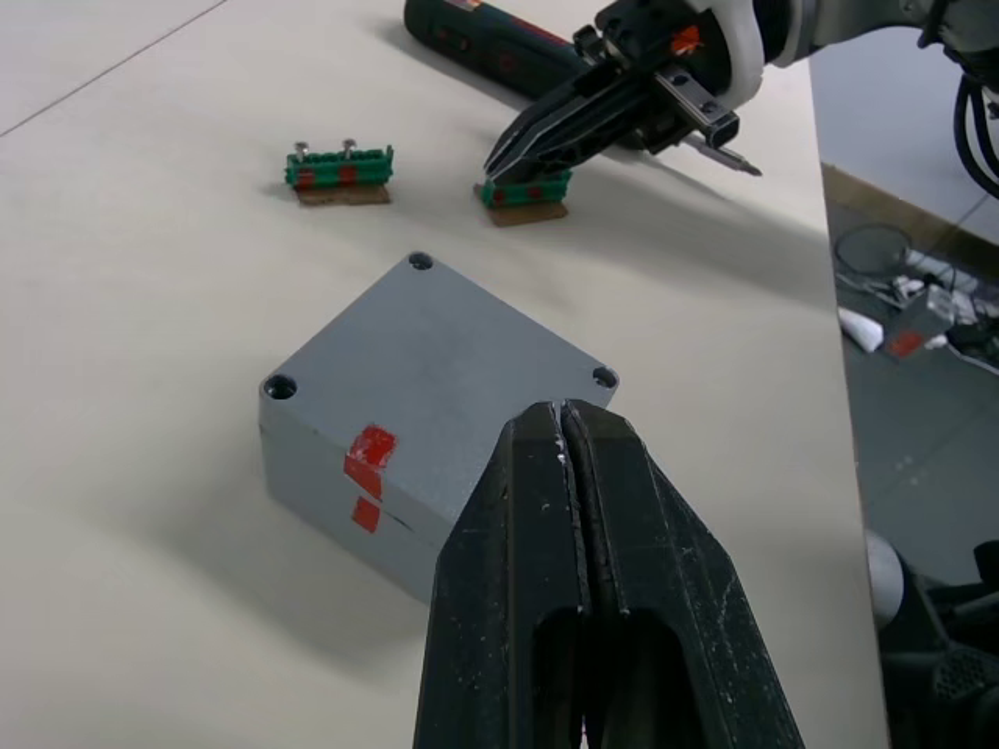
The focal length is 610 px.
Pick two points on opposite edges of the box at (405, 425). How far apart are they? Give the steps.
True size: about 8.8 cm
Endpoints: (314, 525), (513, 308)
Size in pixels = sqrt((513 - 314)^2 + (525 - 308)^2) = 294 px
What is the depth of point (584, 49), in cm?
27.6
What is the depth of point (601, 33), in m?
0.265
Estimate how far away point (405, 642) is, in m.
0.169
